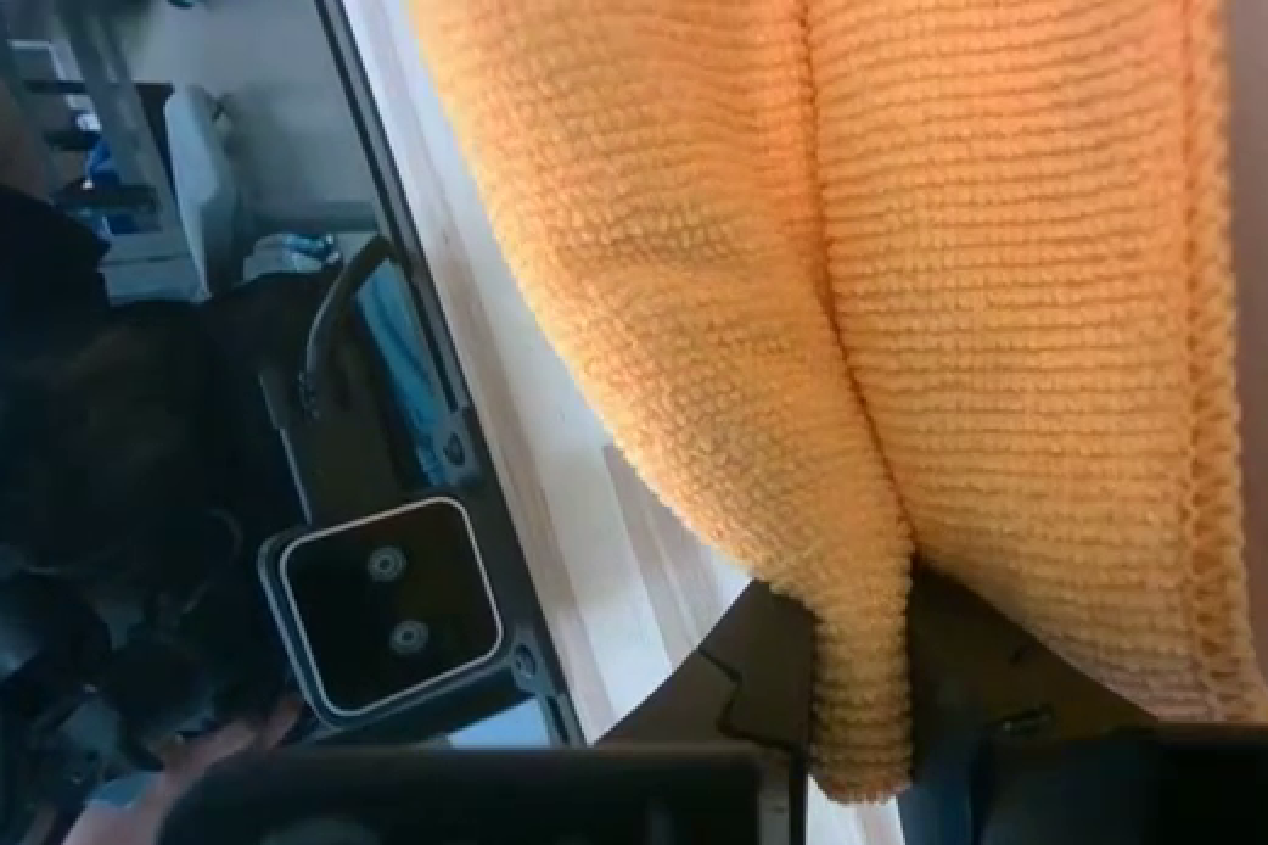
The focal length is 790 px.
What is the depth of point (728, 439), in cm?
8.5
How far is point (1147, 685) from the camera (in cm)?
7.7
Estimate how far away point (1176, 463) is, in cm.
6.8
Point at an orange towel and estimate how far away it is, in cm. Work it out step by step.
Location: (860, 215)
Edges: (591, 403), (1232, 354)
Apparent size = sqrt((1232 - 591)**2 + (403 - 354)**2) = 643 px
True size ~ 6.1 cm
Distance = focal length * true size / apparent size = 790 * 6.1 / 643 = 7.5 cm
